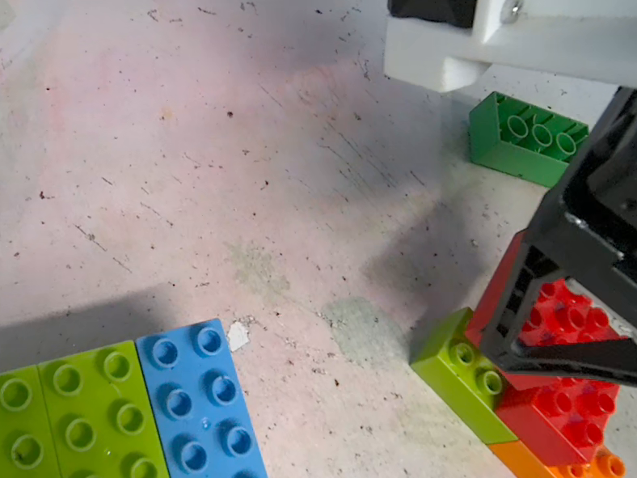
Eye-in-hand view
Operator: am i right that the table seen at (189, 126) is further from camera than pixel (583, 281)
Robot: yes
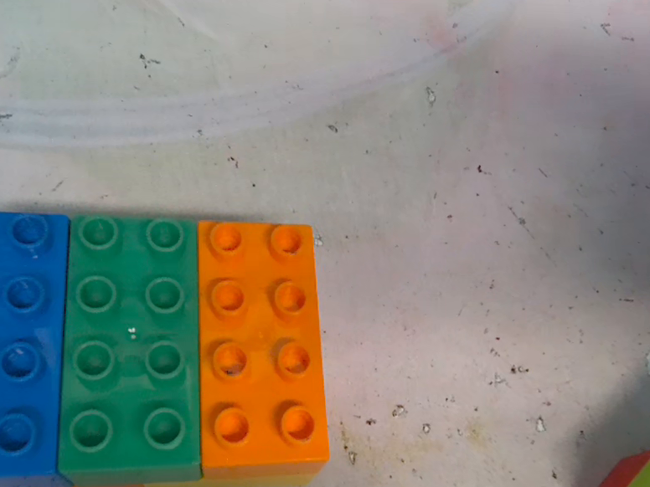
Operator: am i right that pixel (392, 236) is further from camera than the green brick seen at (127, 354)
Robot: yes
